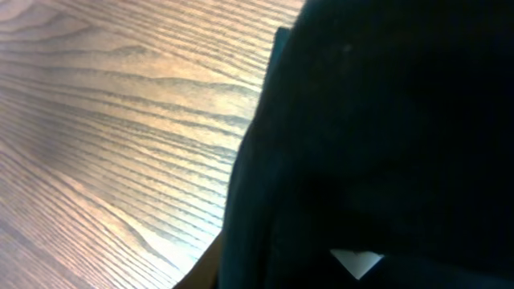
gap fingertips the small white tag near x=357, y=262	7cm
